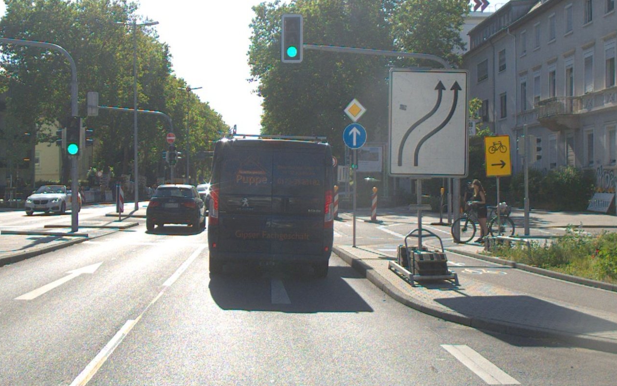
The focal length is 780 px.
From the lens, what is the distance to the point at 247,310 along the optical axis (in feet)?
30.7

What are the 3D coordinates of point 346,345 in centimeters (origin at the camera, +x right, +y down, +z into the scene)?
(34, 134, 729)

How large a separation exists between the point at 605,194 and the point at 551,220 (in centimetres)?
635

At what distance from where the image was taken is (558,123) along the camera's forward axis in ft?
142

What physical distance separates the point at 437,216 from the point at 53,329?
32159 mm

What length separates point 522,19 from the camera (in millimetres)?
50418

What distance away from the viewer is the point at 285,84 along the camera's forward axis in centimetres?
6411

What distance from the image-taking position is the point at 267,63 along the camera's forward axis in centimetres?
6442

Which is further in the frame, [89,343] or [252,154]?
[252,154]

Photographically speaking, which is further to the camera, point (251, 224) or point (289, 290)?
point (251, 224)

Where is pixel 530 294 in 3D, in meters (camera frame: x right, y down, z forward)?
(2.83, 1.23, 10.20)

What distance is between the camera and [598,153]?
1610 inches

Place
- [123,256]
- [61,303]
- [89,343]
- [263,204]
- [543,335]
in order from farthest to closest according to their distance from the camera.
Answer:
[123,256] > [263,204] > [61,303] > [543,335] > [89,343]

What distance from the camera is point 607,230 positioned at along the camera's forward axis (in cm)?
2986

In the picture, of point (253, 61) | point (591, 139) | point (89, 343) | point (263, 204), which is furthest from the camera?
point (253, 61)

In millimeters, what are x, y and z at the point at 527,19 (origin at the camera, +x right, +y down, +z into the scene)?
(13757, -10406, 49906)

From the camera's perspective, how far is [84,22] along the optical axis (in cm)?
6960

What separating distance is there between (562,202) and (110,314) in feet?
118

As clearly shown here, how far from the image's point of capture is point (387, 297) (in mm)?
10745

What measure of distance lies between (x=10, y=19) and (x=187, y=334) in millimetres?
65408

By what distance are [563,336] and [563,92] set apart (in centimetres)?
4011

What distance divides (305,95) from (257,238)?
52009mm

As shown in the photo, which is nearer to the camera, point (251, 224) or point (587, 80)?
point (251, 224)
